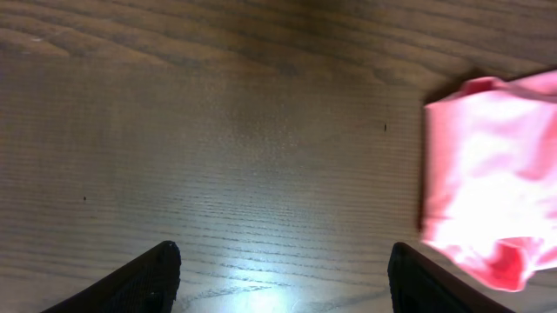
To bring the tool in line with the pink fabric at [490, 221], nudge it right.
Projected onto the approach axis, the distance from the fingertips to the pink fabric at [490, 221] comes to 0.13 m.
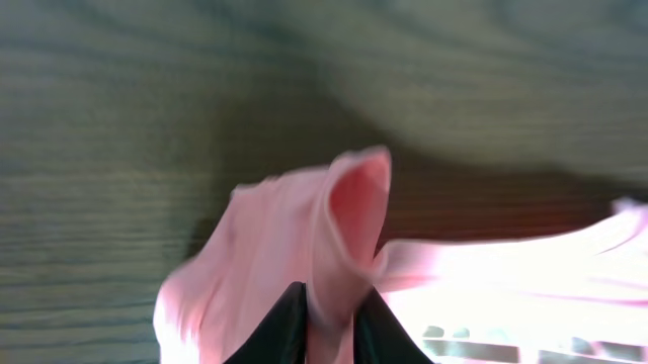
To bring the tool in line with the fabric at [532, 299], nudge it right.
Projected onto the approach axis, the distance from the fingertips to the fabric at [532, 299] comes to 0.08 m.
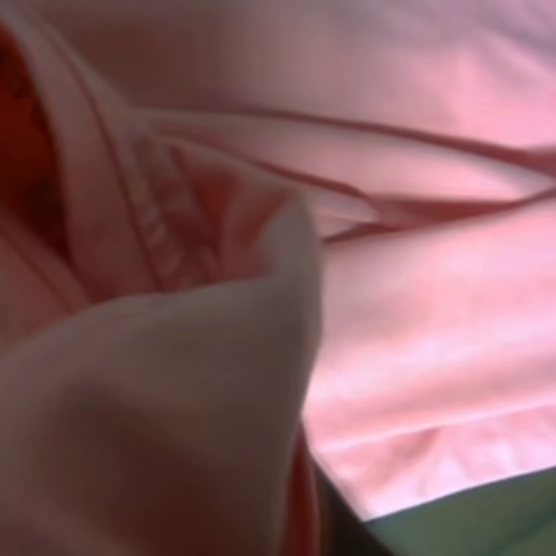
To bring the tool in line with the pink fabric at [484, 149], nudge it right.
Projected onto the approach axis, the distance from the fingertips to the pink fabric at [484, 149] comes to 0.06 m.
